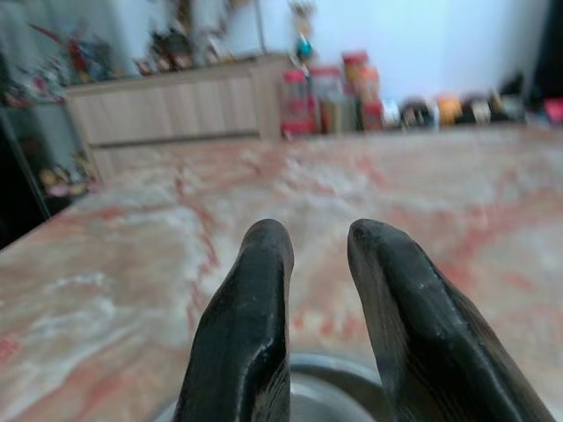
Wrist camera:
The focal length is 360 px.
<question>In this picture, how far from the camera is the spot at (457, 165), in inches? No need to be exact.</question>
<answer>approx. 22 in</answer>
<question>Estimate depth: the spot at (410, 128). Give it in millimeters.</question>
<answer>approx. 1274 mm</answer>
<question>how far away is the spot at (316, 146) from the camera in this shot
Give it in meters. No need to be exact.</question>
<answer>approx. 0.75 m</answer>
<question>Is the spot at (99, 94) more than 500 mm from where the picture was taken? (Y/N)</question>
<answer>Y</answer>
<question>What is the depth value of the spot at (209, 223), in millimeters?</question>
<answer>approx. 470 mm</answer>
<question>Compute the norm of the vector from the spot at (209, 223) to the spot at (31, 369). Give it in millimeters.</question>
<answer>approx. 241 mm</answer>
